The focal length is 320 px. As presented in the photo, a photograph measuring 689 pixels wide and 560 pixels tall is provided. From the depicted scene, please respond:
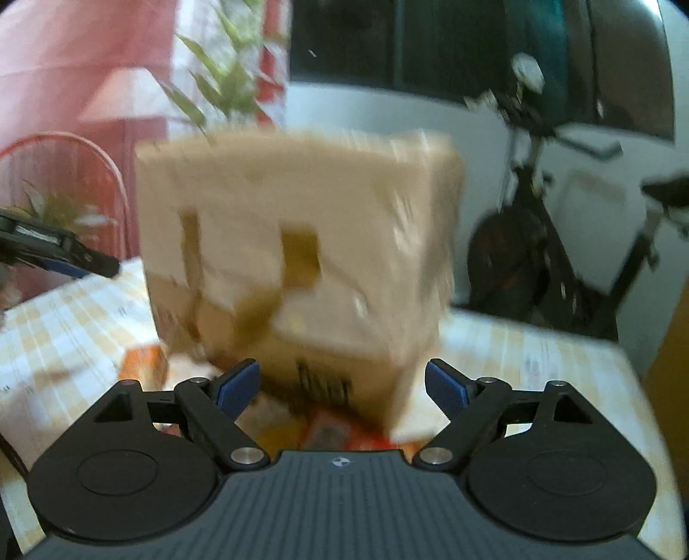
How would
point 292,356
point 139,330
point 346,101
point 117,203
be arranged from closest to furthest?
1. point 292,356
2. point 139,330
3. point 117,203
4. point 346,101

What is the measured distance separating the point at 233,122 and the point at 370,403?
0.79 meters

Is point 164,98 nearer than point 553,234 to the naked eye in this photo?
Yes

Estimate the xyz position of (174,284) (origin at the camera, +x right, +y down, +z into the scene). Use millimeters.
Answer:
(-159, -1, 278)

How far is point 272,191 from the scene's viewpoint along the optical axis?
0.18m

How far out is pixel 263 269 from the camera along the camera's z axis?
210mm

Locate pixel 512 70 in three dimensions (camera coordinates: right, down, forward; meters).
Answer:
(0.952, -1.187, 1.294)

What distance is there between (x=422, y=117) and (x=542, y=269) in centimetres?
82.0

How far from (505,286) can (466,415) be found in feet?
4.40

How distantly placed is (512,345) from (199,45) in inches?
34.89

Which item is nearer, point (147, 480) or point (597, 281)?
point (147, 480)

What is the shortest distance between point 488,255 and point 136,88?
1407 mm

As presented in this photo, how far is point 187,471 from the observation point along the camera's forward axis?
0.155ft

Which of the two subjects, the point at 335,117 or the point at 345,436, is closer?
the point at 345,436

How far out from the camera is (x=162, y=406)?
0.08m

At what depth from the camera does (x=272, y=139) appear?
17.4cm

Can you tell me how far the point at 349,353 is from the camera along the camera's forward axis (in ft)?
0.66

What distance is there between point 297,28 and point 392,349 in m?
1.50

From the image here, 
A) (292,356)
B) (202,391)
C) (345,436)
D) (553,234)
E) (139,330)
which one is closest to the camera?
(202,391)

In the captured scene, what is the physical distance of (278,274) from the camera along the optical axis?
0.675 ft

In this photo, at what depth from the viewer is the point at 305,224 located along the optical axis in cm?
18.3

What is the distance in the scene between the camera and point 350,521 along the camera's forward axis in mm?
40

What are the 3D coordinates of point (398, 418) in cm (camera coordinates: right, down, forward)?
(4.5, 10.5, 23.5)
